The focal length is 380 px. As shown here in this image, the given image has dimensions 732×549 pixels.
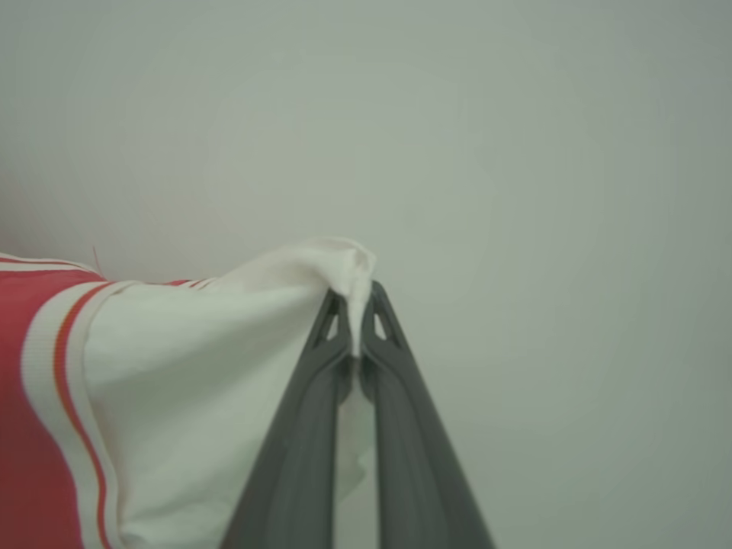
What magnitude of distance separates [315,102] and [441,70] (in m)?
0.093

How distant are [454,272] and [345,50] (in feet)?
0.596

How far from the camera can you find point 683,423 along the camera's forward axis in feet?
0.989

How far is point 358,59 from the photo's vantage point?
263mm

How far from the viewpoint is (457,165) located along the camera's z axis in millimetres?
276

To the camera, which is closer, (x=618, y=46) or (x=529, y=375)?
(x=618, y=46)

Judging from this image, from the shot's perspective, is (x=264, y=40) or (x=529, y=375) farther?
(x=529, y=375)

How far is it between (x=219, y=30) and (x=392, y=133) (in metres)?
0.148

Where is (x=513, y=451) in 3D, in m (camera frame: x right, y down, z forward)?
(0.124, 0.149, 0.318)

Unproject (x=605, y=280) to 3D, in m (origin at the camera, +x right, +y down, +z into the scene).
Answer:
(0.181, 0.004, 0.285)

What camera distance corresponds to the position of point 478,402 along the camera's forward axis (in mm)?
312

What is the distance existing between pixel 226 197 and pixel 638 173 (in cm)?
30.7

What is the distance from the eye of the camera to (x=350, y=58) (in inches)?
10.38

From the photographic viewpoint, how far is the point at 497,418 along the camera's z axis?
31.3 cm

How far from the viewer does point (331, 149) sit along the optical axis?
0.913 ft

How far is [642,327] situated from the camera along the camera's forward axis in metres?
0.290

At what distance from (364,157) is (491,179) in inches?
3.73

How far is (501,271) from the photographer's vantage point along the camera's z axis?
0.948 feet

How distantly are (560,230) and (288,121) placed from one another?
0.219 metres

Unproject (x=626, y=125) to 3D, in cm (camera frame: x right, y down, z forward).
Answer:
(18.3, -10.5, 26.3)
